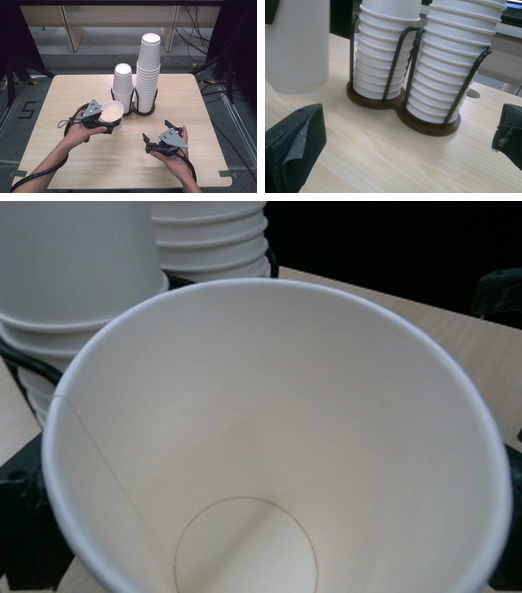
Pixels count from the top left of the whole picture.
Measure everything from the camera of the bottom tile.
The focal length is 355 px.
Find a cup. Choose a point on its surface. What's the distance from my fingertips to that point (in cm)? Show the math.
Where the fingertips would meet: at (253, 420), depth ≈ 11.4 cm
Cup: at (269, 428), depth ≈ 11.8 cm
Ahead = object depth - fingertip depth = 11.8 - 11.4 = 0.4 cm
Right of the fingertips ≈ 0.6 cm
Down from the fingertips ≈ 0.3 cm
Distance = √(ahead² + right² + down²) = √(0.4² + 0.6² + 0.3²) = 0.8 cm
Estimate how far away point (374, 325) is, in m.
0.084
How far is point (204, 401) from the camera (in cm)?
10.8
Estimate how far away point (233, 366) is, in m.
0.103
